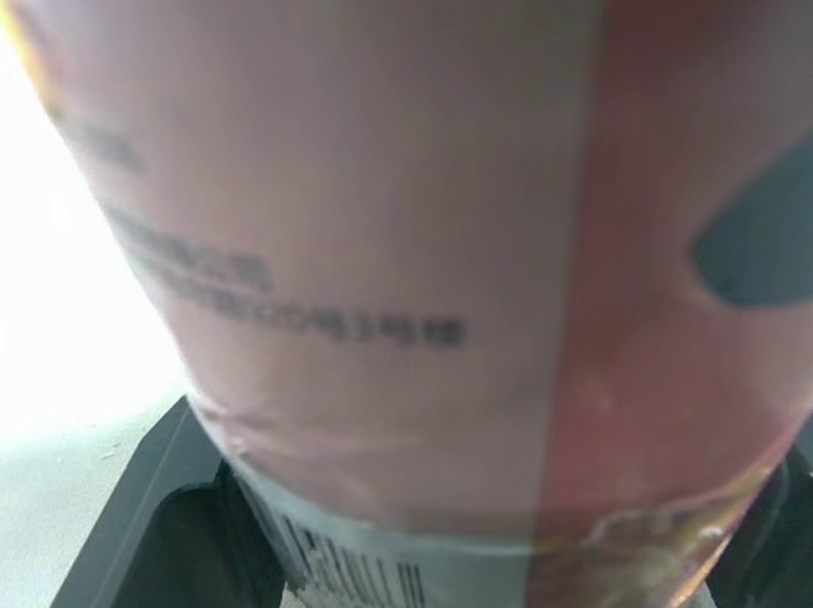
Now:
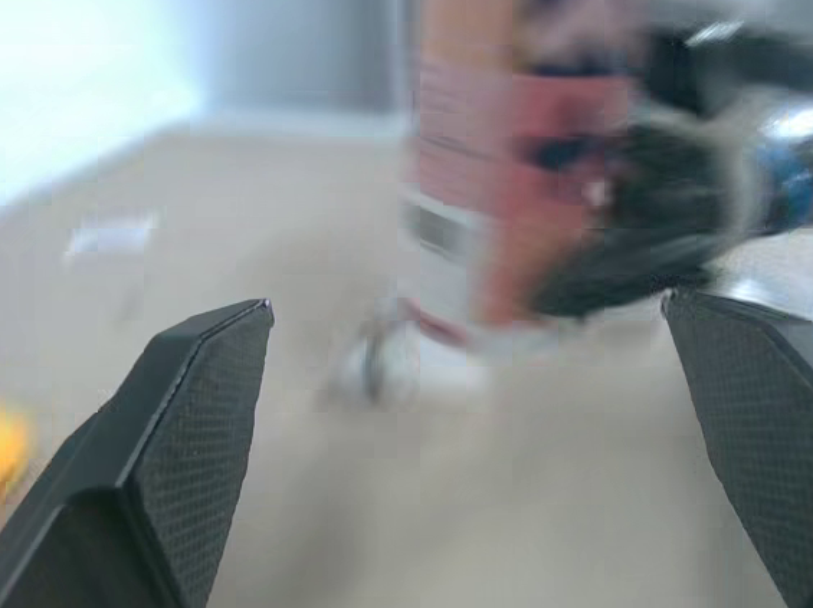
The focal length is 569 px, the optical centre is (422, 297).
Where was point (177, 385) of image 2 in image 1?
on the gripper
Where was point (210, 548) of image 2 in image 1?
on the gripper
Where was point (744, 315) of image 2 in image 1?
on the gripper
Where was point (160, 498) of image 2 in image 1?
on the gripper
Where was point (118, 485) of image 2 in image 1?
on the gripper
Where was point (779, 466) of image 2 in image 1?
on the gripper
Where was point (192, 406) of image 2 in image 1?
on the gripper
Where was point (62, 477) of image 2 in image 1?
on the gripper
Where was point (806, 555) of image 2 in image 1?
on the gripper
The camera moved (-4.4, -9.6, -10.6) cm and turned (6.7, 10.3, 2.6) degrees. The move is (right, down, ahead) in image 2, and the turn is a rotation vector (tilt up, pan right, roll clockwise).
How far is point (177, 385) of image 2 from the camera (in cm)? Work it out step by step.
Same point in image 1: it moves with the camera, so can't triangulate
Depth by eye ≈ 6.7 cm
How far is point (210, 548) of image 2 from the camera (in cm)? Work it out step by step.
Same point in image 1: it moves with the camera, so can't triangulate
Depth by eye ≈ 7.2 cm
